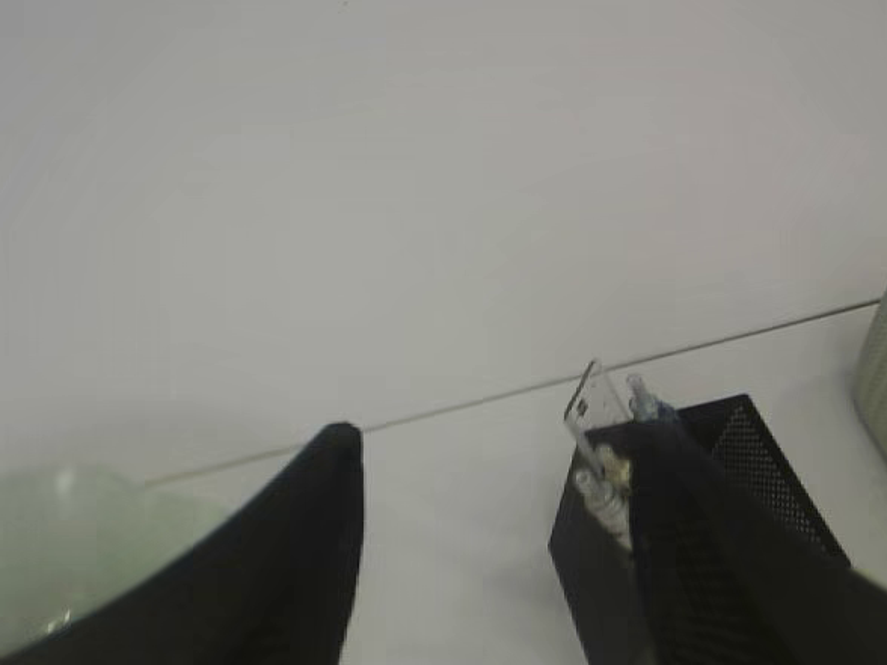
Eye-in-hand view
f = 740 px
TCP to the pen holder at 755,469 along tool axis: 5.7 inches
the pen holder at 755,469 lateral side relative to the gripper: Right
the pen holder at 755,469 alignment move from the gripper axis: Right: 4.1 inches, then down: 4.0 inches
